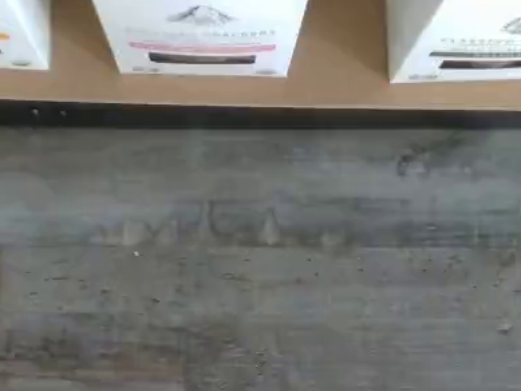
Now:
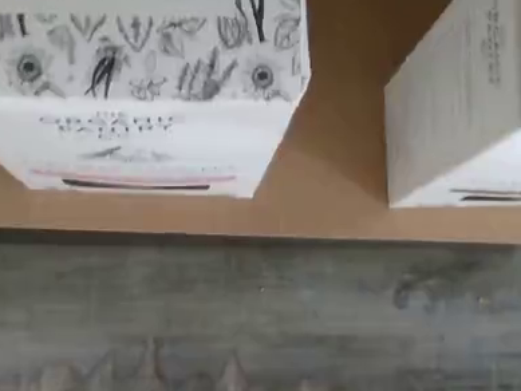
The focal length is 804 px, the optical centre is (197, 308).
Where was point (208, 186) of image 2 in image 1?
[254, 59]
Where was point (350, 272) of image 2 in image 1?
[362, 148]
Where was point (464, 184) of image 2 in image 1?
[437, 45]
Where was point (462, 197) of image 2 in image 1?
[440, 63]
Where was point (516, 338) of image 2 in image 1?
[492, 198]
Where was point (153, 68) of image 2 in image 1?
out of view
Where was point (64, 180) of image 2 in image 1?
[151, 54]
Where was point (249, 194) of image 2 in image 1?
[284, 73]
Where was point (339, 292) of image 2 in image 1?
[353, 164]
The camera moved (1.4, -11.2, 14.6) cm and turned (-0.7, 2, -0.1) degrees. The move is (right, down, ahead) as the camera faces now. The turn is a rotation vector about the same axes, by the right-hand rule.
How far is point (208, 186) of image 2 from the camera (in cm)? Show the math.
In image 1: (254, 59)
Lens distortion: small
Corrected for the turn = (254, 59) rotated by (0.7, -2, 0.1) degrees = (226, 49)
Disparity in y = 49 − 186 = -137 px
Pixels from centre = 49 − 308 = -259 px
Depth = (focal length × move down − pixels from centre × move ahead) ÷ disparity = (804 × (-11.2) − (-259) × 14.6) ÷ (-137) = (-9004.8 − (-3781.4)) ÷ (-137) = -5223.4 ÷ (-137) = 38.1 cm
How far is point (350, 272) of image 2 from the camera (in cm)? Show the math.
In image 1: (362, 148)
Lens distortion: small
Corrected for the turn = (362, 148) rotated by (0.7, -2, 0.1) degrees = (334, 139)
Disparity in y = 139 − 272 = -133 px
Pixels from centre = 139 − 308 = -169 px
Depth = (focal length × move down − pixels from centre × move ahead) ÷ disparity = (804 × (-11.2) − (-169) × 14.6) ÷ (-133) = (-9004.8 − (-2467.4)) ÷ (-133) = -6537.4 ÷ (-133) = 49.2 cm
